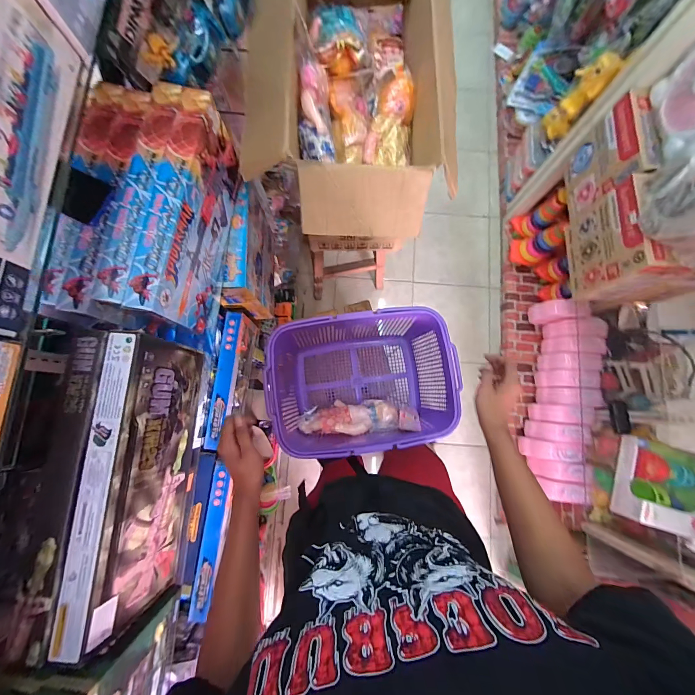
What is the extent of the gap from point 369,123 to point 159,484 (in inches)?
34.11

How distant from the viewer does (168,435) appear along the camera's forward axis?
55.5 centimetres

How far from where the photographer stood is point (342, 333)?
2.893ft

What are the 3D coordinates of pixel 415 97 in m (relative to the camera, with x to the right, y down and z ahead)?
(0.160, -0.588, 0.749)

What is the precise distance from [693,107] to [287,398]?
127.4 centimetres

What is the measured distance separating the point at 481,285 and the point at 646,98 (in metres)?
0.827

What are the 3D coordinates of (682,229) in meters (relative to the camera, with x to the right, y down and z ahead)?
(0.802, -0.282, 0.761)

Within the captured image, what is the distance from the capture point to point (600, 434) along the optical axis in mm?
1254

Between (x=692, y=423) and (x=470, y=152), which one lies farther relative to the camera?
(x=470, y=152)

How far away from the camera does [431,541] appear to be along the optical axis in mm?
387

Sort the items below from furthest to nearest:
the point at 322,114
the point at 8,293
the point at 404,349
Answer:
the point at 404,349
the point at 322,114
the point at 8,293

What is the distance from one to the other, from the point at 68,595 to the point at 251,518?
0.239 meters

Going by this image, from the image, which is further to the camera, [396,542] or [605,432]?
[605,432]

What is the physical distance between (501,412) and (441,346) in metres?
0.198

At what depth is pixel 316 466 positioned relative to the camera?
147.6 cm

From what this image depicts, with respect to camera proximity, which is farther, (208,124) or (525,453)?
(525,453)

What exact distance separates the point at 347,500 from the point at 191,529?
44.1 cm

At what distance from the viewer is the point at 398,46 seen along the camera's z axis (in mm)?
725

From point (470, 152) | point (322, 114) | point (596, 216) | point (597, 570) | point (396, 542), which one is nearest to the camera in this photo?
point (396, 542)

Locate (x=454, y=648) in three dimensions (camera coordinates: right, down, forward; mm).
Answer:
(83, 233, 246)

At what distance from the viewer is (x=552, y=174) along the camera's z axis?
1.280 metres

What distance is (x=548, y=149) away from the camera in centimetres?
137.3

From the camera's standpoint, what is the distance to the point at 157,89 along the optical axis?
22.01 inches
